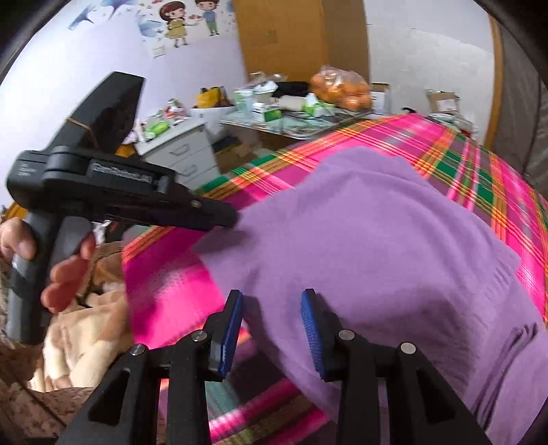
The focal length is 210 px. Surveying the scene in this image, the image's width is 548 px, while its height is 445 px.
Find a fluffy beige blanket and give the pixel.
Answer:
[82,328]

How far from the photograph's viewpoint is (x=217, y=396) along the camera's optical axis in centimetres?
10.3

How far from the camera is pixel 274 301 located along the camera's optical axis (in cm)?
13.1

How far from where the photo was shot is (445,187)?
0.20 meters

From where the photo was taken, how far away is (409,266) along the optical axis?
12.1 cm

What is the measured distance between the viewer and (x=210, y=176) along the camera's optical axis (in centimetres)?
120.7

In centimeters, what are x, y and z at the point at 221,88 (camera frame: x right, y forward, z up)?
(-33.6, 110.1, 101.3)

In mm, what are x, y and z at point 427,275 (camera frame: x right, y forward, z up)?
(105, 112, -23)

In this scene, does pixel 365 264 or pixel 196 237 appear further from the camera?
pixel 196 237

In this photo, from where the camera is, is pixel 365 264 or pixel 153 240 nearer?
pixel 365 264

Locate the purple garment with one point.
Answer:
[370,239]

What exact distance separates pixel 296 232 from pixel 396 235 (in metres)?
0.08

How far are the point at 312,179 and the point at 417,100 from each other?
1.53 m

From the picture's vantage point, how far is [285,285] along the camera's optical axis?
0.448 ft

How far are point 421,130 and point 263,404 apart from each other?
1.748ft

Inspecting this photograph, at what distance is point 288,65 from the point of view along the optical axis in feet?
3.29

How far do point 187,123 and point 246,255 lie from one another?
3.895ft

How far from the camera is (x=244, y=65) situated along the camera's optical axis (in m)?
1.25

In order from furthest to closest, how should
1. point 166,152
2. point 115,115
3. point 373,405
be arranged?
point 166,152, point 115,115, point 373,405
